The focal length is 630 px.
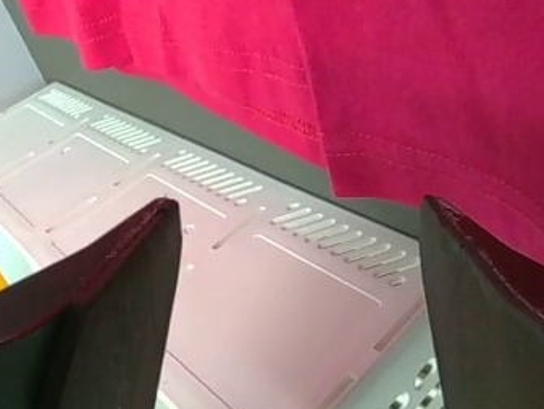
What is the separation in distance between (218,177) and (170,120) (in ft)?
0.18

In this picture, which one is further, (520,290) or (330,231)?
(330,231)

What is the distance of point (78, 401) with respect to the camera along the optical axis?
0.294 feet

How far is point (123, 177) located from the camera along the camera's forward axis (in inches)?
11.75

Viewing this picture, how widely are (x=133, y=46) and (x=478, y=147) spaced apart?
0.17 m

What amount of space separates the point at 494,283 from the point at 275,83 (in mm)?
128

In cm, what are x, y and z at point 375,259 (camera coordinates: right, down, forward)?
(3.4, 1.8, 20.8)

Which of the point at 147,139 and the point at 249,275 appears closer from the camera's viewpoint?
the point at 249,275

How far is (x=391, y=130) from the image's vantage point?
0.570 feet

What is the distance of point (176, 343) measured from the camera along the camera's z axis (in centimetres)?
20.6

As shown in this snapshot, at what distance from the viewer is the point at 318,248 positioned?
8.67 inches

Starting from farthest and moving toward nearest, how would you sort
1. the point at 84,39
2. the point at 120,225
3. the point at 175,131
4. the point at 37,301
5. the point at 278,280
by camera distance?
the point at 175,131 → the point at 84,39 → the point at 278,280 → the point at 120,225 → the point at 37,301

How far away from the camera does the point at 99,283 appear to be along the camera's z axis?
9.7 cm

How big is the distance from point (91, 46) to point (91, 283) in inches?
8.21

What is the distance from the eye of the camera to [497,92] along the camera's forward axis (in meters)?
0.14

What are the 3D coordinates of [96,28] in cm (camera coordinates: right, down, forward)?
(-7.8, -7.8, 27.4)

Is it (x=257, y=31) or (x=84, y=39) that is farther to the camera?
(x=84, y=39)

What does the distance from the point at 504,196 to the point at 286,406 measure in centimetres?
8.1

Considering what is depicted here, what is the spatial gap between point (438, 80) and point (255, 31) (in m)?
0.07

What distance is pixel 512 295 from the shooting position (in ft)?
0.29

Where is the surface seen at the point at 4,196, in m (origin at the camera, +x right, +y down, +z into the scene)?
(-0.132, -0.004, 0.316)

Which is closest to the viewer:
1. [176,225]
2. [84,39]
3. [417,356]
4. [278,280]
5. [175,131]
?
[176,225]

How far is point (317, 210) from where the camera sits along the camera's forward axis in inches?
9.25
